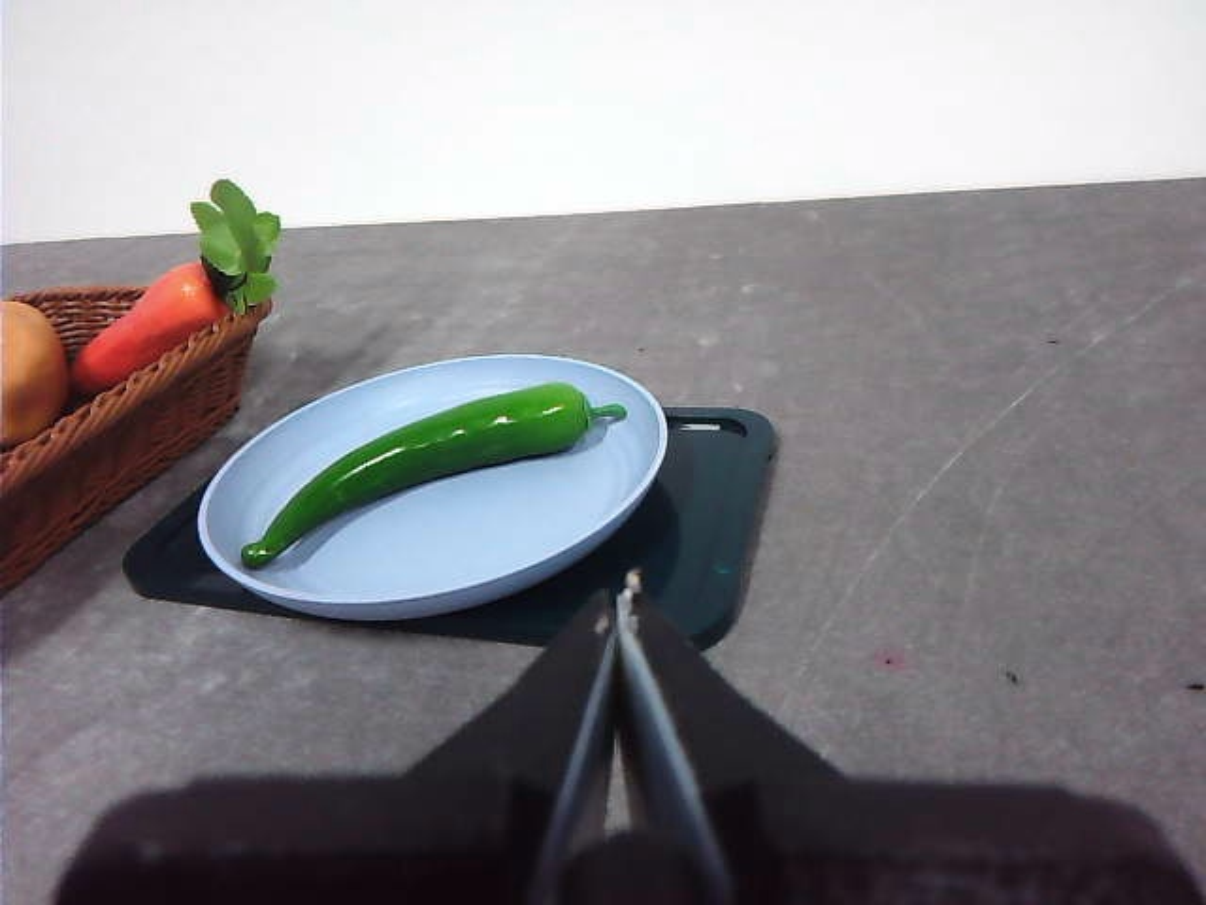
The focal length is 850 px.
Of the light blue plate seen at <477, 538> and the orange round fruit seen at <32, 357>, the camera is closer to the light blue plate.
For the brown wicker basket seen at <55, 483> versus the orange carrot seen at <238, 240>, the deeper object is the orange carrot.
